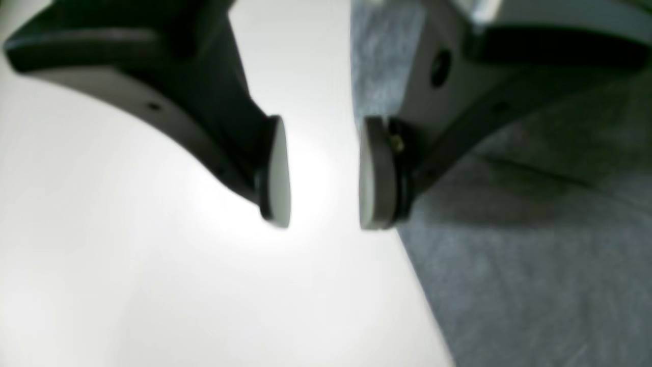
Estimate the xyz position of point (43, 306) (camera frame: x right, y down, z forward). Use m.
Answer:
(-0.353, 0.153, 0.334)

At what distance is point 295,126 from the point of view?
22.7cm

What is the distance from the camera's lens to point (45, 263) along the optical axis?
0.34 meters

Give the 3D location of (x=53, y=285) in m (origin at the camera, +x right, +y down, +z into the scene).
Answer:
(-0.330, 0.123, 0.328)

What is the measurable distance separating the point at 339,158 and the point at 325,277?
92mm

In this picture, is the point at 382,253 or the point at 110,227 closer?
the point at 382,253

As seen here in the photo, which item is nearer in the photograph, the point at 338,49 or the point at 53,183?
the point at 338,49

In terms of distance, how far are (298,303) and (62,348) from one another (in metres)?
0.33

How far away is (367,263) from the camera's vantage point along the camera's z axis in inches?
7.84

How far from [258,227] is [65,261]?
0.27 metres

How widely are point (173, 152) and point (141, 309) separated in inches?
6.19

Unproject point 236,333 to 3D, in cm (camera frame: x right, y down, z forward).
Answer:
(-7.5, 12.5, 23.1)

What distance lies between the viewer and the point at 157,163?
10.97 inches

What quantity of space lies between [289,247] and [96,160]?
10.18 inches

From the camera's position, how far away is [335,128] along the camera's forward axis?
215 millimetres

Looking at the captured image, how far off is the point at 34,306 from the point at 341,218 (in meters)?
0.43

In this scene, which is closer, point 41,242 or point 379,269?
point 379,269

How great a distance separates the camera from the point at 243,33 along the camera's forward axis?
9.88 inches

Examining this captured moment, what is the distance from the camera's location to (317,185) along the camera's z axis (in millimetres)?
217

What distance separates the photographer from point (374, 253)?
0.650 ft

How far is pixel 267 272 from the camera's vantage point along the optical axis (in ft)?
0.74
